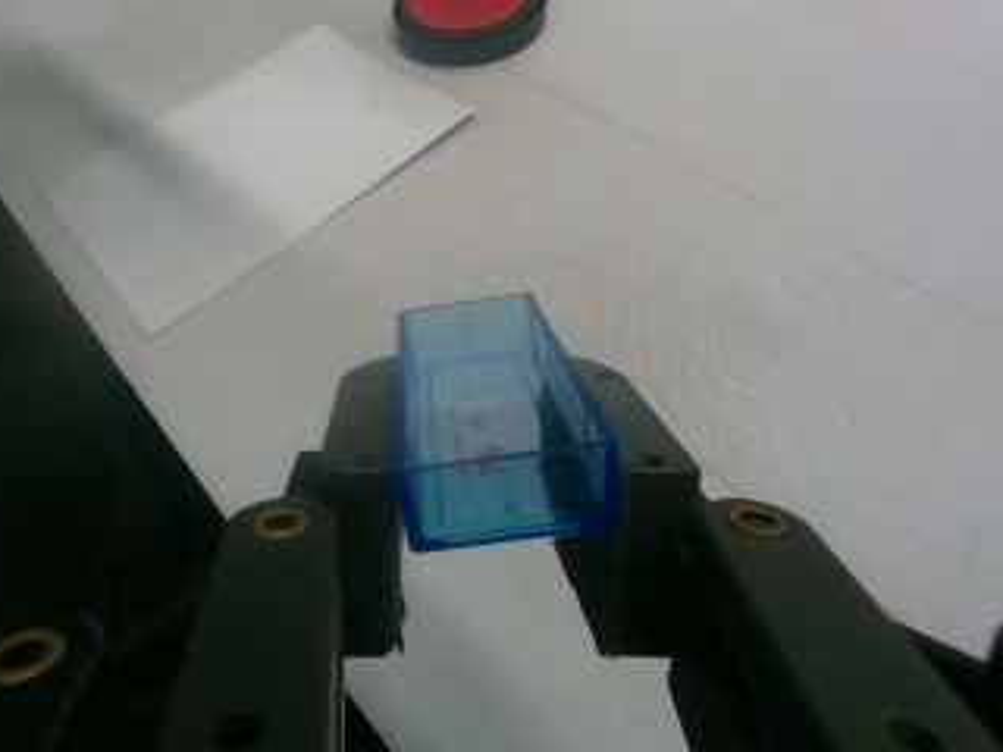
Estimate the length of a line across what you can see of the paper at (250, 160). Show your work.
Physical size ≈ 14.8 cm
Edge pixels: (97, 265), (385, 70)
Apparent size = √((385 - 97)² + (265 - 70)²) = 348 px
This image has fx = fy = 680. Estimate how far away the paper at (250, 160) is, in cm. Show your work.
Distance from the camera = focal length · physical size / apparent size = 680 · 14.8 / 348 = 28.9 cm
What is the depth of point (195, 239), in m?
0.259
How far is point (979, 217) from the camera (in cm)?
21.6
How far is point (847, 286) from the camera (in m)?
0.209
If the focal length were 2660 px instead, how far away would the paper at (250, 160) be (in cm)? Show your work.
Distance from the camera = focal length · physical size / apparent size = 2660 · 14.8 / 348 = 113.1 cm
